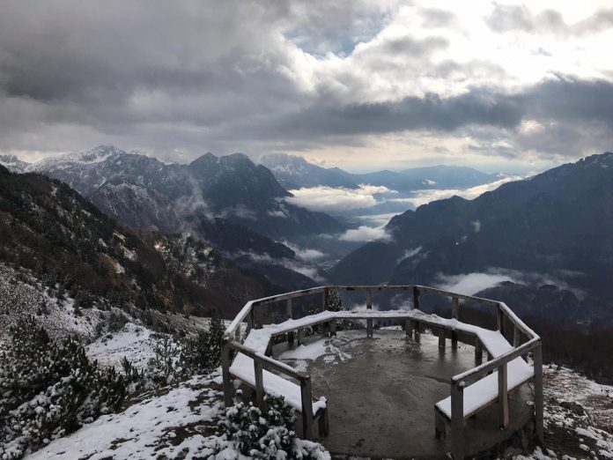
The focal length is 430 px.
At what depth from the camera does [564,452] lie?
7516 millimetres

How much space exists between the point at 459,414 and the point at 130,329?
109 ft

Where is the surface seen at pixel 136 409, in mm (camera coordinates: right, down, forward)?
(-3460, 3657, 8773)

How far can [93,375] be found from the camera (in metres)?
9.48

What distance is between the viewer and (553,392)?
20922 millimetres

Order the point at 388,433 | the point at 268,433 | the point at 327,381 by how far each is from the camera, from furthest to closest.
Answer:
the point at 327,381 → the point at 388,433 → the point at 268,433

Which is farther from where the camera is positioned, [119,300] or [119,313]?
[119,300]

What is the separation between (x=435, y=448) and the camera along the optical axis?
265 inches

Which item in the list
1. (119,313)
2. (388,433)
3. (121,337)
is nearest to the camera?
(388,433)

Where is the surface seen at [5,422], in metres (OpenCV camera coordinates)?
(-5.67, 3.63, 8.10)

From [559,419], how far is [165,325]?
4469 cm

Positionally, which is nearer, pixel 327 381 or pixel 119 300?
pixel 327 381

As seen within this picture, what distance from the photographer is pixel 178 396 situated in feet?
29.6

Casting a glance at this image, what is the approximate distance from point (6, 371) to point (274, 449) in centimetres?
625

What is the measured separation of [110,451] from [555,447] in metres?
7.61

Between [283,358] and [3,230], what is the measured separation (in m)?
53.8

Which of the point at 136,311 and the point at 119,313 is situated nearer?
the point at 119,313

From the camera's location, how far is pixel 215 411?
26.8 feet

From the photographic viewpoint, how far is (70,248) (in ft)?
224

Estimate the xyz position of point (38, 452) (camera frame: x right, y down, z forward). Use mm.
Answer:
(-4661, 3865, 7473)

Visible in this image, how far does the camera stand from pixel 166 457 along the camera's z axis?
21.6 feet

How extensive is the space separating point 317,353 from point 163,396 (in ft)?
12.7

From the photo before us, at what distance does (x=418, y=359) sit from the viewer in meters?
10.5
